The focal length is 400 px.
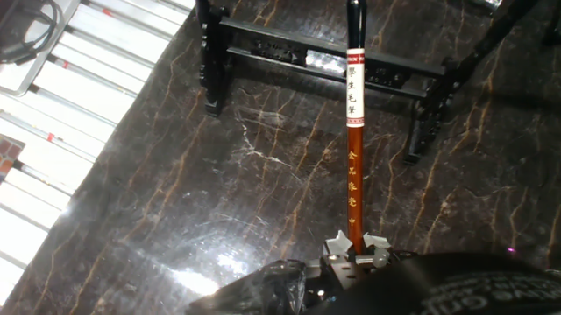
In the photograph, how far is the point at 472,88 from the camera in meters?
0.495

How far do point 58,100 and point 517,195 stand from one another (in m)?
0.557

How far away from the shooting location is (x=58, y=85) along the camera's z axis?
1.615 ft

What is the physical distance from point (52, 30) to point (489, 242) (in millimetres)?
583

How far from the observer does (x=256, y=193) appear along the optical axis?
456 millimetres

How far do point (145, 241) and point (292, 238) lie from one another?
163 millimetres

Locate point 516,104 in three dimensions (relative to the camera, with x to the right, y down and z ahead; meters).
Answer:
(0.283, -0.068, 0.490)

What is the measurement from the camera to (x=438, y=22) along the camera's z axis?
0.523m

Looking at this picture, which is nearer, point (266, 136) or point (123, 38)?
point (266, 136)

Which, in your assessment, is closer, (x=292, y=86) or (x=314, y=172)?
(x=314, y=172)

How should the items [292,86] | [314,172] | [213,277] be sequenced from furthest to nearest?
[292,86]
[314,172]
[213,277]

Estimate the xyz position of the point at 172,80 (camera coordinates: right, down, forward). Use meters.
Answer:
(-0.142, -0.100, 0.494)

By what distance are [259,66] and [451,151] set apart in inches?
10.09

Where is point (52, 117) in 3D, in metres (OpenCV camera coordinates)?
(-0.282, -0.051, 0.480)

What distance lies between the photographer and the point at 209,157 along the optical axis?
46.7 cm

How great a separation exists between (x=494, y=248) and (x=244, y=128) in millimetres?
316

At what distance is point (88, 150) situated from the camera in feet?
1.537

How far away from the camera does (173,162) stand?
46.5 centimetres

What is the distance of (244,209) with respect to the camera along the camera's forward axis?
451 mm

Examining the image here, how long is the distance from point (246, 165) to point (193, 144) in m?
0.069

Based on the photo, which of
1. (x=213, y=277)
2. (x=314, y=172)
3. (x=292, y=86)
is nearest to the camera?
(x=213, y=277)

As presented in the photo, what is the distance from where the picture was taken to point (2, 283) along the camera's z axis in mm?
425
